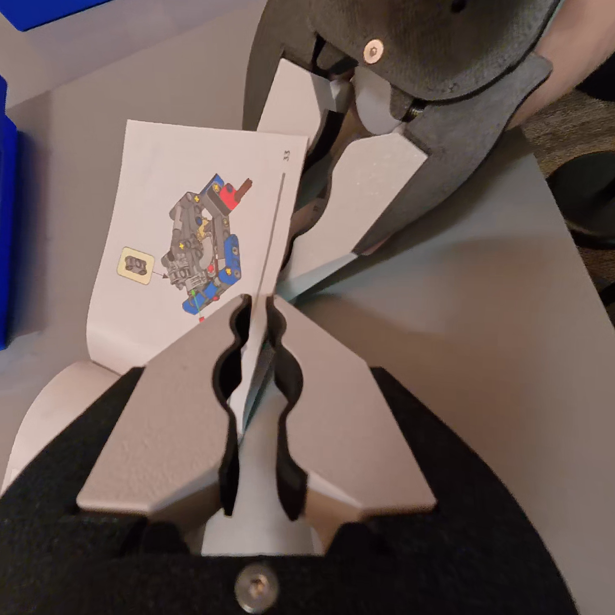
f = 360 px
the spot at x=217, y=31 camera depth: 27 cm
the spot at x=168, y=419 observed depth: 8 cm
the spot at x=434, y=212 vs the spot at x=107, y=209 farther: the spot at x=107, y=209
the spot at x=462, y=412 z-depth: 17 cm
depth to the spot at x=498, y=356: 17 cm
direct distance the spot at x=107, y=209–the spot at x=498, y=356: 24 cm
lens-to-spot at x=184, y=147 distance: 17 cm
